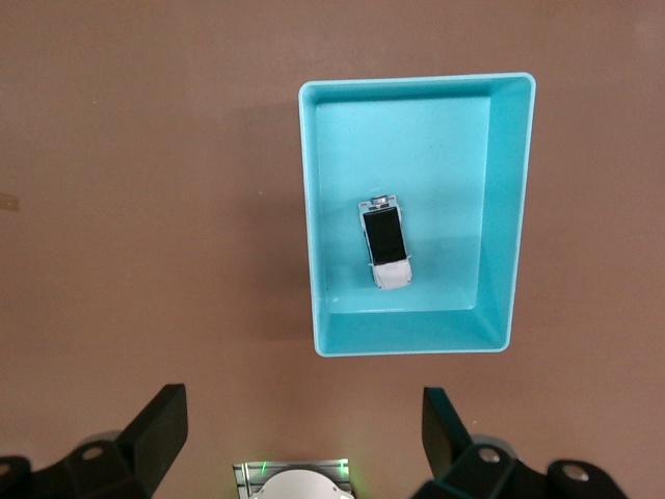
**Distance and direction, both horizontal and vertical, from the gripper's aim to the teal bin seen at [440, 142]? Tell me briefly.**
Correction is 15.0 centimeters right and 15.7 centimeters up.

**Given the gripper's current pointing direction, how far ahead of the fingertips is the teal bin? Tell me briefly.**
Roughly 37.4 centimeters.

